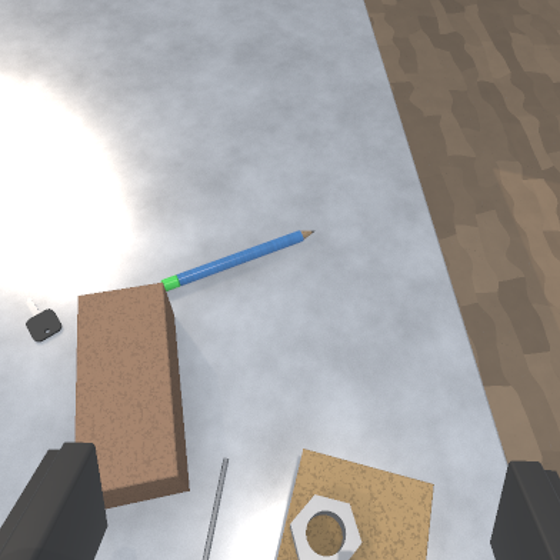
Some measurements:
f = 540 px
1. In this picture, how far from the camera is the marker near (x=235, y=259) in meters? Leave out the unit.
0.484
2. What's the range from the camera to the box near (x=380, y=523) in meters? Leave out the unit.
0.361
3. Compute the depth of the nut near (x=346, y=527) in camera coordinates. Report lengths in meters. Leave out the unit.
0.341
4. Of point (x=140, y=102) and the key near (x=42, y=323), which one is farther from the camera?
point (x=140, y=102)
